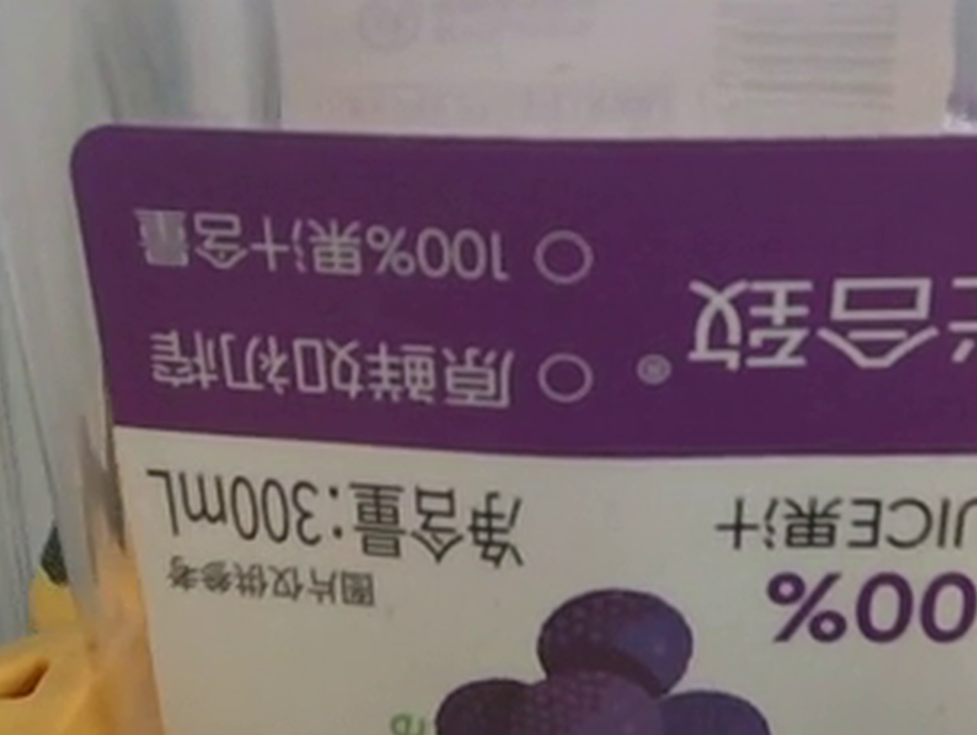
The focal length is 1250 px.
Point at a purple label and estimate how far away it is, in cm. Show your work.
Pixel: (426, 292)
Edge pixels: (591, 452), (594, 142)
Size in pixels = √((594 − 591)² + (452 − 142)²) = 310 px
True size ≈ 1.7 cm
Distance from the camera = focal length × true size ÷ size in pixels = 1250 × 1.7 ÷ 310 = 6.9 cm
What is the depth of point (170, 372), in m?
0.070
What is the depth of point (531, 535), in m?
0.071
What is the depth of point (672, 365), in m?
0.067
